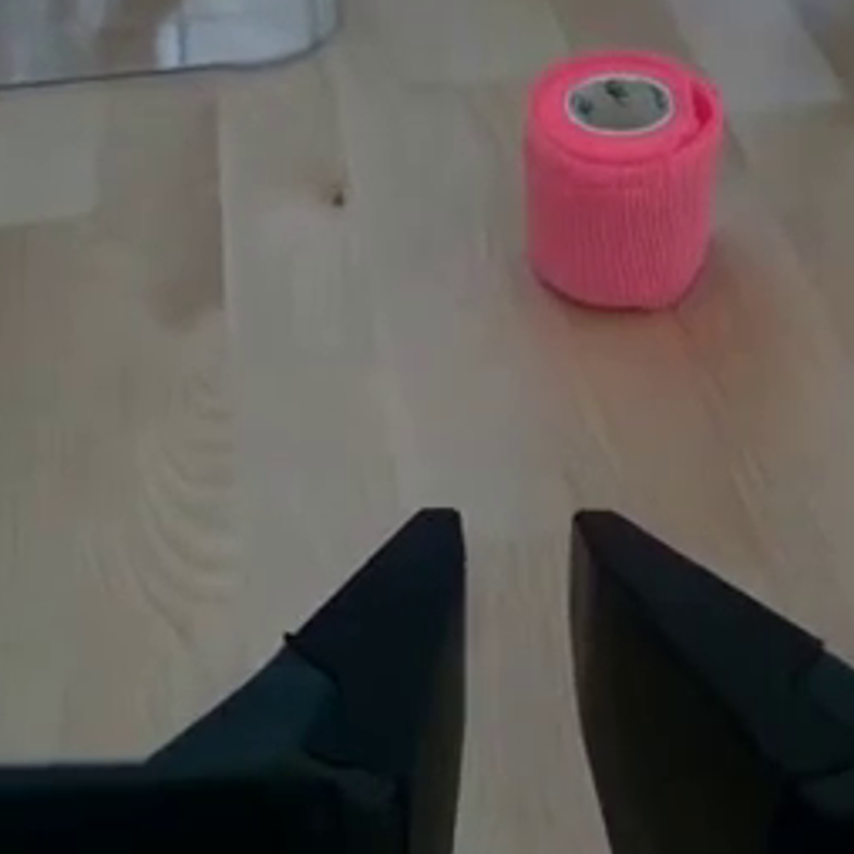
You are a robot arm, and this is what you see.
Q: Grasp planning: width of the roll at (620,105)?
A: 1.9 inches wide.
